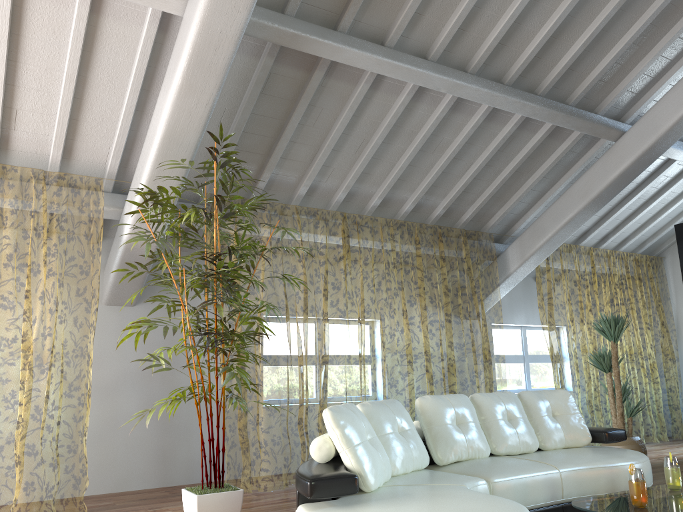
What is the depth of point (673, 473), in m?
3.034
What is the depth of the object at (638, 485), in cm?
271.3
